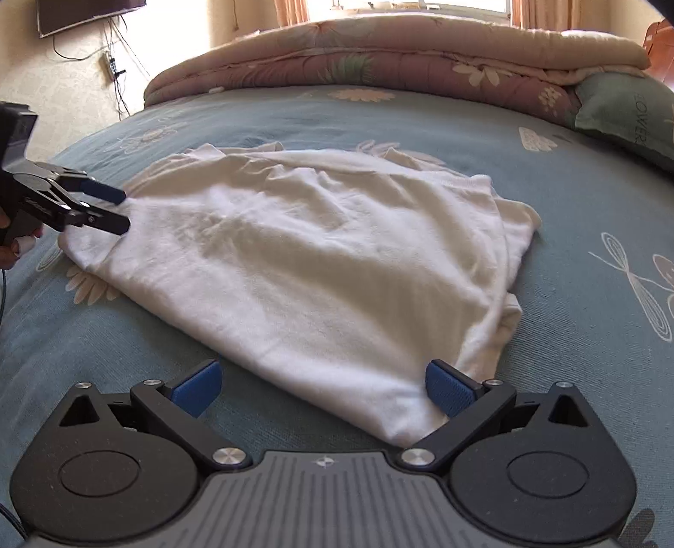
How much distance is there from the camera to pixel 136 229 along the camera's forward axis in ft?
0.85

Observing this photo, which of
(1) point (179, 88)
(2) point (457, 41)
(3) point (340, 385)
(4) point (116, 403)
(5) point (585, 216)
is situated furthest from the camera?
(1) point (179, 88)

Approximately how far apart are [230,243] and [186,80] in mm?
1228

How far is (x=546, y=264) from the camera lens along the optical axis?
204 millimetres

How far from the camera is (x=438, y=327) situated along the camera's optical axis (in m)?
0.16

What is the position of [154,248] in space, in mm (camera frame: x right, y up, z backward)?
(-150, 23, -234)

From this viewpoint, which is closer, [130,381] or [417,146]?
[130,381]

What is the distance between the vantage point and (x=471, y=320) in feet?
0.52

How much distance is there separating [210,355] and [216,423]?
0.04m

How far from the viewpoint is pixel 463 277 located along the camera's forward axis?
167 mm

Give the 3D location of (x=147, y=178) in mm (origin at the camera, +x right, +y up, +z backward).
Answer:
(-235, 123, -337)

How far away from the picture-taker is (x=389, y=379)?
14.5cm

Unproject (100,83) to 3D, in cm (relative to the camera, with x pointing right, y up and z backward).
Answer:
(-136.1, 115.0, -122.8)

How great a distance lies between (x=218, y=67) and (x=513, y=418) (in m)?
1.29

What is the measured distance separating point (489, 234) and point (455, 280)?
0.05m

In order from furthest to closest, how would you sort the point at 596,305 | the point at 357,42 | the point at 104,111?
the point at 104,111, the point at 357,42, the point at 596,305

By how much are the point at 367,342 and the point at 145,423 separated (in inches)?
4.56

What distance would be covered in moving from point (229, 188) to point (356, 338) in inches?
8.58

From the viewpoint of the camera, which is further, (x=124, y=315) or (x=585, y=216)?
(x=585, y=216)

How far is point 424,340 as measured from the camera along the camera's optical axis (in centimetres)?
15.8

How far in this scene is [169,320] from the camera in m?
0.18

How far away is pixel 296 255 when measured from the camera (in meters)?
0.21

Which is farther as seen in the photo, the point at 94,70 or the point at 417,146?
the point at 94,70
